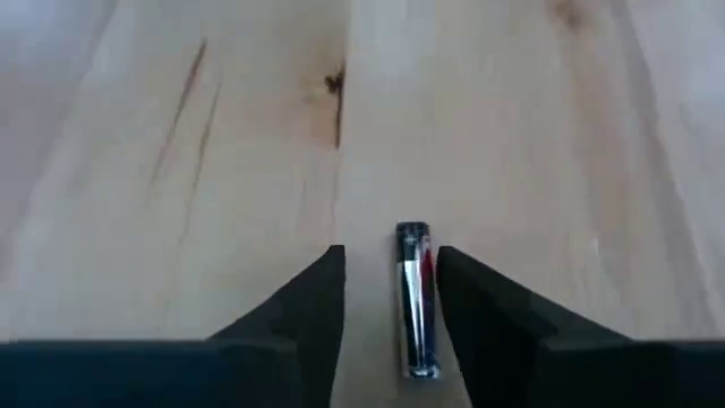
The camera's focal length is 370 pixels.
How long is the battery, as best you can tell? Reply in plain English. 3.8 cm.
